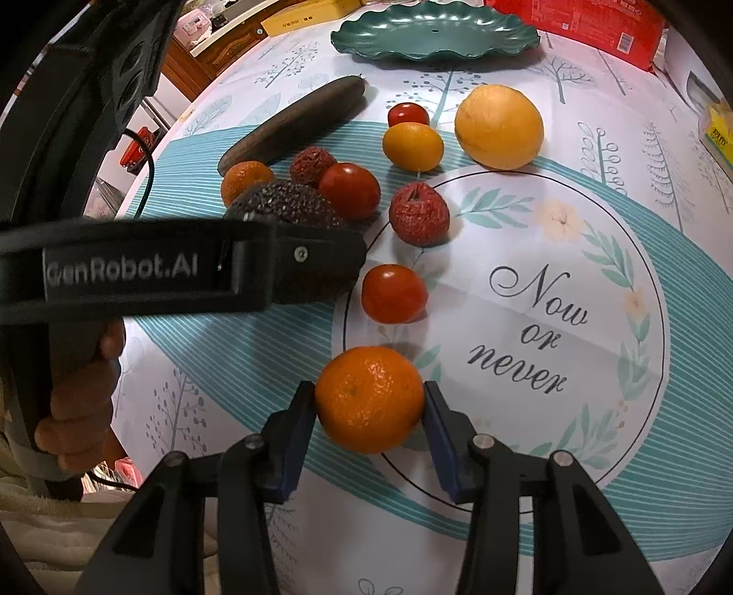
**Question:** I'm about to grab the large orange @ (x=370, y=395). How wide is it?
**Answer:** approx. 4.2 centimeters

**Question:** Looking at this photo, what's the depth of the large orange @ (x=370, y=395)?
**Answer:** approx. 9.6 centimeters

